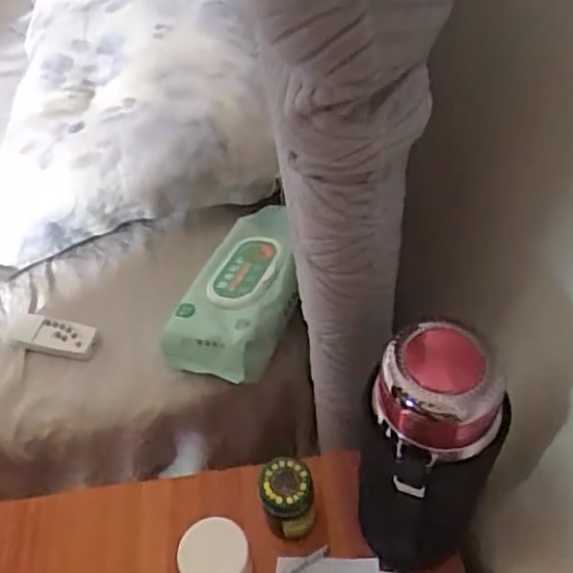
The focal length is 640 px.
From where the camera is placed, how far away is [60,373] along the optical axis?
689mm

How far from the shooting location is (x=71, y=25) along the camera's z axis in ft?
3.404

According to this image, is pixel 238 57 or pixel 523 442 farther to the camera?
pixel 238 57

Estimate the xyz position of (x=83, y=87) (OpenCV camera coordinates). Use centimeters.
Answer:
(-28.2, -27.7, 88.6)

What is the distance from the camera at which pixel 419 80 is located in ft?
1.087

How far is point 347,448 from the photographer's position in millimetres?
562

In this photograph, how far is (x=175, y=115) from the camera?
0.795 meters

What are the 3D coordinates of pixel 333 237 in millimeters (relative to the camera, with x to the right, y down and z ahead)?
(30, -32, 414)

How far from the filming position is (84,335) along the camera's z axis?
707mm

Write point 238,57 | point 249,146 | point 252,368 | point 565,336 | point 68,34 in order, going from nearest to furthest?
point 565,336, point 252,368, point 249,146, point 238,57, point 68,34

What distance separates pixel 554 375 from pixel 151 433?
0.412 metres

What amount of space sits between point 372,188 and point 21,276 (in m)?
0.546

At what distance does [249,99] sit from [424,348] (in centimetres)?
49.3

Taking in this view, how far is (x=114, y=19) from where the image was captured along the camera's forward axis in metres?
0.996

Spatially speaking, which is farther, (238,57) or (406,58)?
(238,57)

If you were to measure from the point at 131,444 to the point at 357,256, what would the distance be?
1.213 feet

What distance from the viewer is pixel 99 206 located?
2.507 feet

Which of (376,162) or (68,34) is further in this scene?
(68,34)

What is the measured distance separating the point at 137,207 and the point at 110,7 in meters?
0.452

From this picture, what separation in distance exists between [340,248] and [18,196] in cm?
51.0

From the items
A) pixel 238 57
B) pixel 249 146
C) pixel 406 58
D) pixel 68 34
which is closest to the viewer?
pixel 406 58

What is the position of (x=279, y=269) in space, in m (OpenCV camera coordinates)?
(-0.008, -0.018, 0.684)

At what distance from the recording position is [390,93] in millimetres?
326
